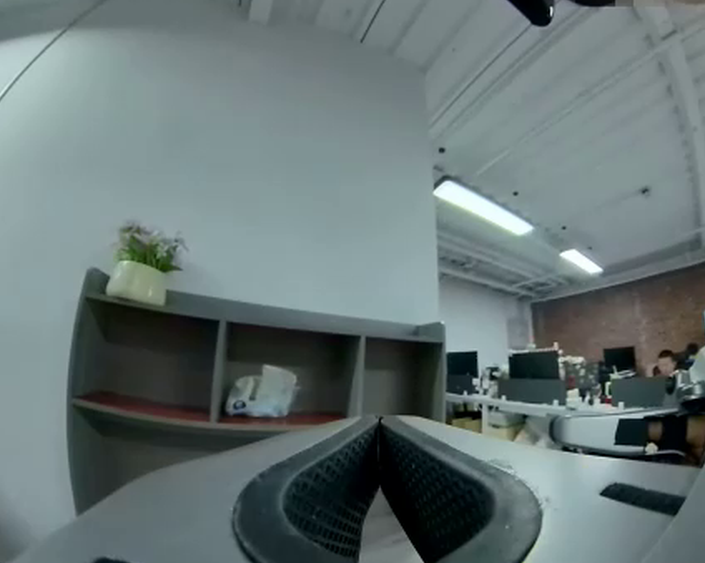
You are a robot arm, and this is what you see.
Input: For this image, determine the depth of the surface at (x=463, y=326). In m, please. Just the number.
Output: 4.056
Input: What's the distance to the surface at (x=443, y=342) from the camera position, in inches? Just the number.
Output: 26.2
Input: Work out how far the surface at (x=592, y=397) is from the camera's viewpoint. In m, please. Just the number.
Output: 1.572
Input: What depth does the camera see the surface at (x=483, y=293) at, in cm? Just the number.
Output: 444.6
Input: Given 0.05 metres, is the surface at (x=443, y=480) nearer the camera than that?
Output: no
